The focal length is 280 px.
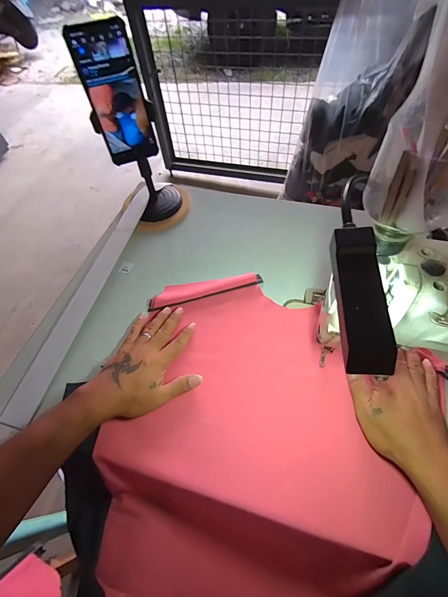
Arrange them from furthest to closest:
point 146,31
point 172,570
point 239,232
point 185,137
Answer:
point 185,137
point 146,31
point 239,232
point 172,570

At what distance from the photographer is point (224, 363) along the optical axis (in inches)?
16.56

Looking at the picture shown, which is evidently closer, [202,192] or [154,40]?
[202,192]

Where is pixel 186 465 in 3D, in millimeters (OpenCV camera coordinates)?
(-50, 224, 376)

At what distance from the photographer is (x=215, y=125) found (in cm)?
162.5

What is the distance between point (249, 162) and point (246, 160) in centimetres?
1.7

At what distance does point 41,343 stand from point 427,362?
0.569 m

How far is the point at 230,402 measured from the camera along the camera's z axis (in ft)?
1.338

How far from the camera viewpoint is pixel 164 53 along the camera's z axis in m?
1.397

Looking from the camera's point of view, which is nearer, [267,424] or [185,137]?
[267,424]

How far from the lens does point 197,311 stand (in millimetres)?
466

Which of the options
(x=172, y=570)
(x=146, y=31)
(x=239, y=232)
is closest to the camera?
(x=172, y=570)

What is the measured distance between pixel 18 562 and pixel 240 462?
1.894ft

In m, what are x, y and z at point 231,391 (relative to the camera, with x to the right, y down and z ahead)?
(0.011, 0.136, 0.411)

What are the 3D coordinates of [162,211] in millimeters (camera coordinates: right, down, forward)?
(-128, -181, 586)

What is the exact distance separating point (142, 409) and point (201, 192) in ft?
1.502

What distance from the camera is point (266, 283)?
49.1 centimetres

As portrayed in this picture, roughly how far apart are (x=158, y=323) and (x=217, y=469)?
0.223 meters

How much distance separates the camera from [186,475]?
14.65 inches

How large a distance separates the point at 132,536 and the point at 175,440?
0.133 metres

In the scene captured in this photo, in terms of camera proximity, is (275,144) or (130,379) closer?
(130,379)

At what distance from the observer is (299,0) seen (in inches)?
44.86

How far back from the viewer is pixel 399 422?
31.6 centimetres
